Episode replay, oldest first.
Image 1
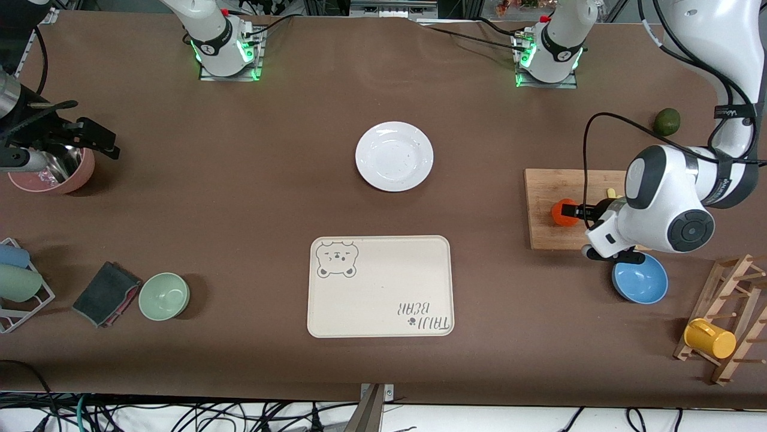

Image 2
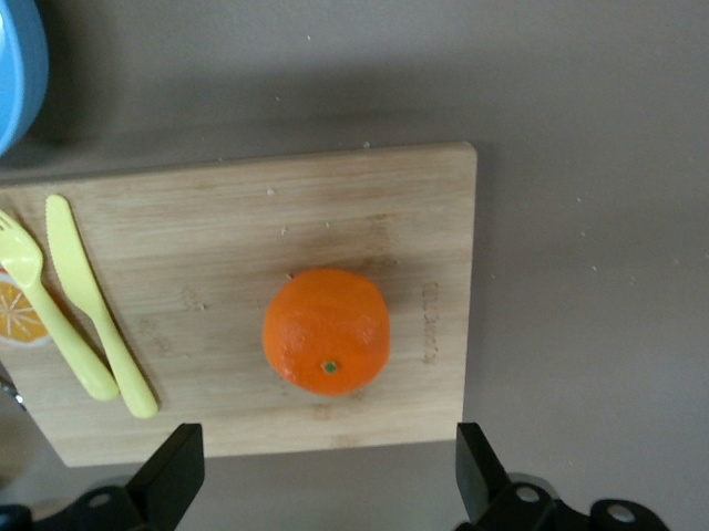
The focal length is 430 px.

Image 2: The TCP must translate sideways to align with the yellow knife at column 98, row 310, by 16 cm to the left.
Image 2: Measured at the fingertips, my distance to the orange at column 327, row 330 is 7 cm.
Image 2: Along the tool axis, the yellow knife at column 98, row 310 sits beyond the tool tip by 11 cm.
